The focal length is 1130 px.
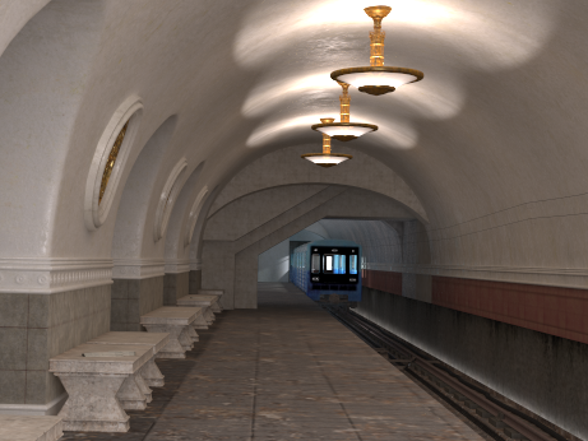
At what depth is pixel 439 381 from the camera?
21.4 m

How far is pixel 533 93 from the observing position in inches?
532

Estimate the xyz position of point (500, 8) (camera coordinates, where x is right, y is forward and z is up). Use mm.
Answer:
(2055, 11364, 2122)

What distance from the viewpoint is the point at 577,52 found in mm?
11317

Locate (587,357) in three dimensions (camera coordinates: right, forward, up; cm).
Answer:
(373, 1482, -174)

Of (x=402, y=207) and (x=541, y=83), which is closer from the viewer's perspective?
(x=541, y=83)

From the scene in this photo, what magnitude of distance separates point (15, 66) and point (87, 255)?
2565 millimetres

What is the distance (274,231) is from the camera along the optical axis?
28.7 metres

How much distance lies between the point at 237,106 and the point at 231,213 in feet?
37.1

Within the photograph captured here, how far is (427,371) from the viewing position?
23380 millimetres

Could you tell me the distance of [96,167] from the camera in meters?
9.08

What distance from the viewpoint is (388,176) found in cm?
2672

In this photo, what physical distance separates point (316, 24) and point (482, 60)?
2180mm

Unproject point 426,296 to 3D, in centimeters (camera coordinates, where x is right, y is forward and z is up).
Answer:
(326, 2836, -186)

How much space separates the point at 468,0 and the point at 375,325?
30.3 metres

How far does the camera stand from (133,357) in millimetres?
8355

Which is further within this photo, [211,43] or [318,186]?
[318,186]

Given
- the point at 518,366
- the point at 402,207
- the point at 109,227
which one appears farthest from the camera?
the point at 402,207

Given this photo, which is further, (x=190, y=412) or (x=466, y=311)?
(x=466, y=311)

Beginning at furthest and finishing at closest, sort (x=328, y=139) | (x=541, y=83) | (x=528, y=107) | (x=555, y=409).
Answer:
(x=328, y=139), (x=555, y=409), (x=528, y=107), (x=541, y=83)

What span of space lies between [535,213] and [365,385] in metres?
6.06

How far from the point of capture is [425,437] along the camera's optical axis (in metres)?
8.26

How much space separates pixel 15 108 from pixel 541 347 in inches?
444
